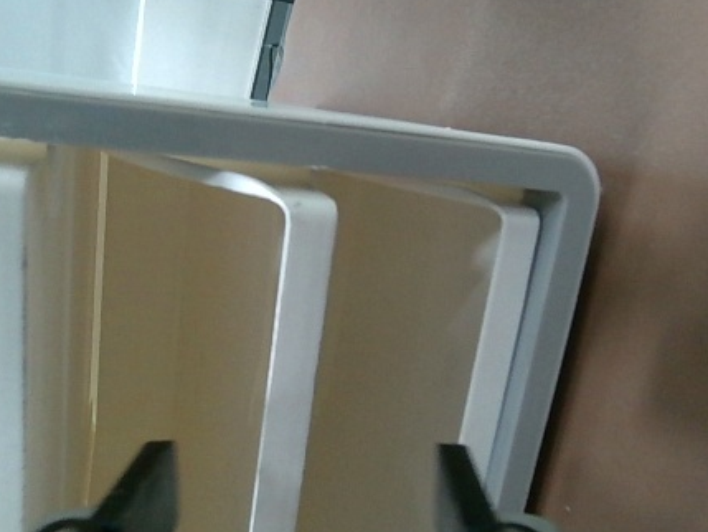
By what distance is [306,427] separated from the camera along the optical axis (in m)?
0.177

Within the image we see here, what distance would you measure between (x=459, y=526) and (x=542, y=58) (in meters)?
0.167

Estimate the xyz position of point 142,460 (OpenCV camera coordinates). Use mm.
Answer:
(-48, 44, 146)

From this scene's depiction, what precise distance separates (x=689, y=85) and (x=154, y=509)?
169 mm

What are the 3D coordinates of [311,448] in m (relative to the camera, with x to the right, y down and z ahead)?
(-0.017, 0.071, 0.251)

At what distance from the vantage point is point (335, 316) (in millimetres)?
227

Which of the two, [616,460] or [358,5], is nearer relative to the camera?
[616,460]

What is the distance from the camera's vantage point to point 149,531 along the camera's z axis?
5.54 inches

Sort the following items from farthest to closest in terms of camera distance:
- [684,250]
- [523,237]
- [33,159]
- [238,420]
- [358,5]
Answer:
[358,5] → [238,420] → [523,237] → [684,250] → [33,159]

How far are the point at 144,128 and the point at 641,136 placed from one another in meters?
0.135

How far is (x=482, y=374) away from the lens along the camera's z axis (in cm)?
19.9

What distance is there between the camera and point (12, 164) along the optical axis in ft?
0.428

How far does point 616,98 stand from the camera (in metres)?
0.191

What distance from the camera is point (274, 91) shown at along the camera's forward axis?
24.09 inches

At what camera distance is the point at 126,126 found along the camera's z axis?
0.446 ft

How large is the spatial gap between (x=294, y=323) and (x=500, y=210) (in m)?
0.067

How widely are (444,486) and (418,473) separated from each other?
9.1 cm

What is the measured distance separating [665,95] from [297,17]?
0.436m

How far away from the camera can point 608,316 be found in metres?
0.188

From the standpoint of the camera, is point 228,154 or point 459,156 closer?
point 228,154

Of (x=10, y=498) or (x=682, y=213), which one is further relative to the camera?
(x=682, y=213)

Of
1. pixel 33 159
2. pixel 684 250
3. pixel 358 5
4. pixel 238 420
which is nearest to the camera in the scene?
pixel 33 159

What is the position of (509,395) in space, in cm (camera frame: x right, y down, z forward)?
(4.8, 4.0, 19.9)
